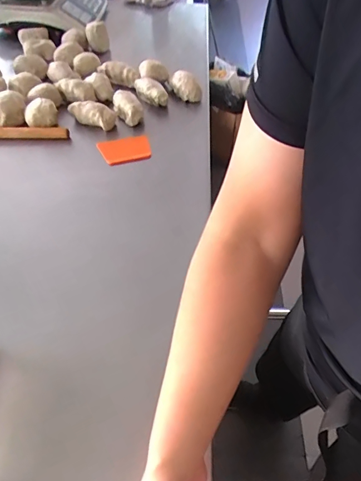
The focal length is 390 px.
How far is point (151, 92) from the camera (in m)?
1.119
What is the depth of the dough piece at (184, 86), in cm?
116.2
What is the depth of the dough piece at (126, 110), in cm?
108.6
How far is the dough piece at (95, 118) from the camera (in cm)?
105.7
